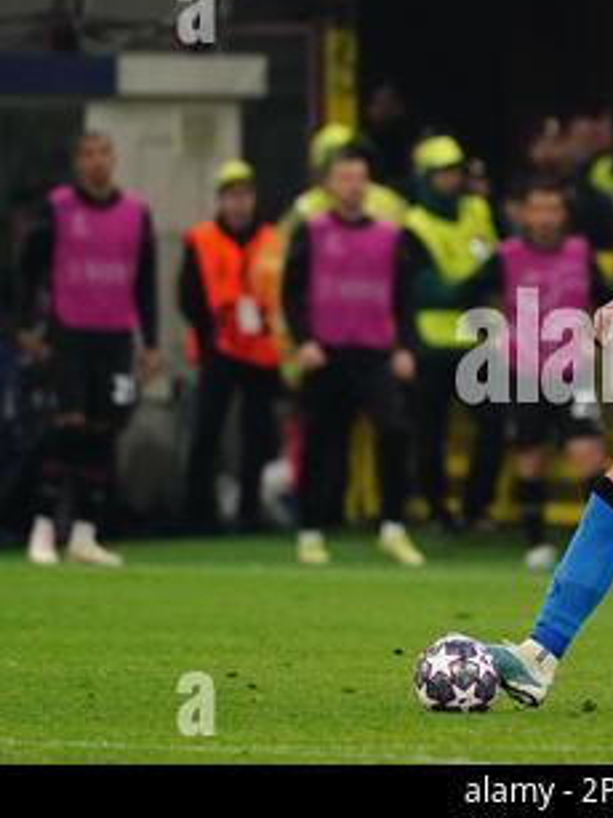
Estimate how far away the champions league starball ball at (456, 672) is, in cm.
1257.0
